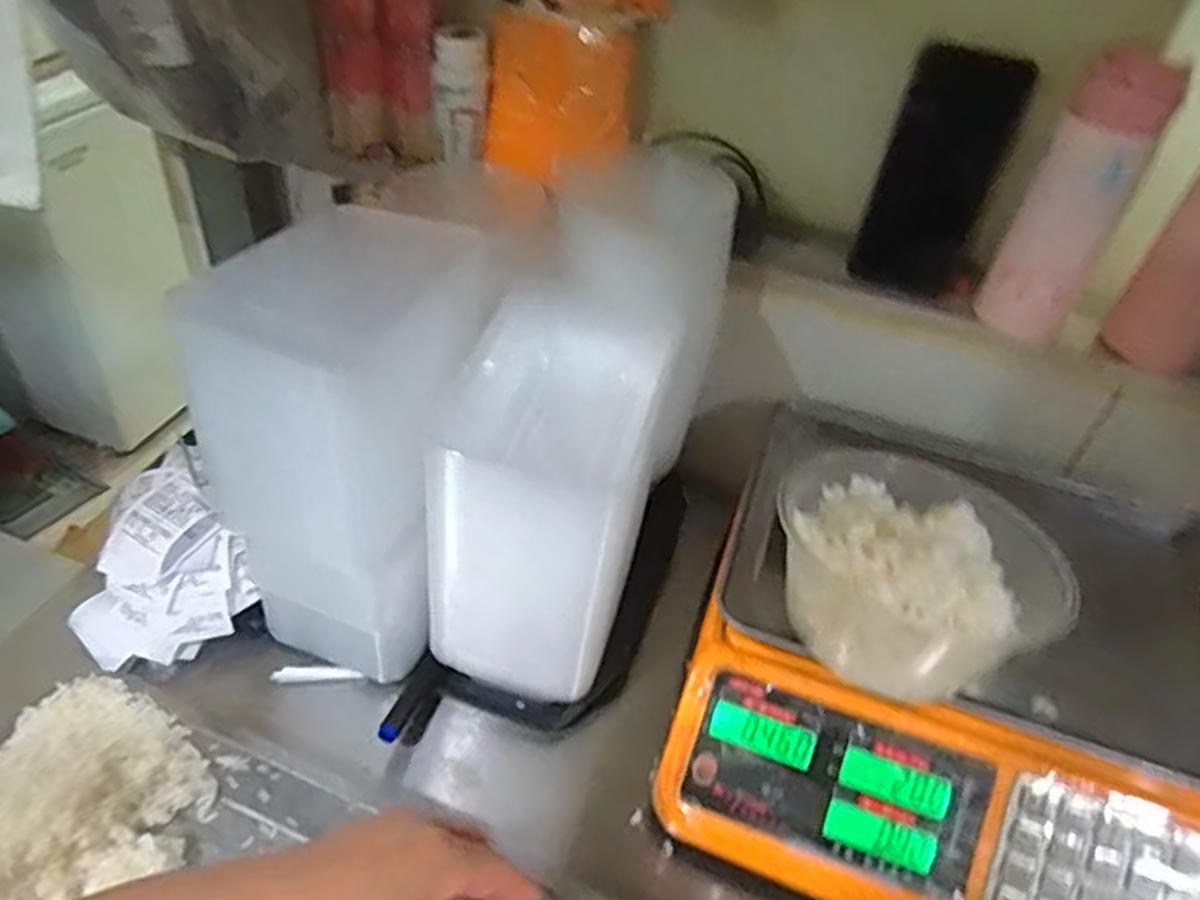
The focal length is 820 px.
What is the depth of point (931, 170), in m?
0.588
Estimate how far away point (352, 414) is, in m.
0.482
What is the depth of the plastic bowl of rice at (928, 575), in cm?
48.2
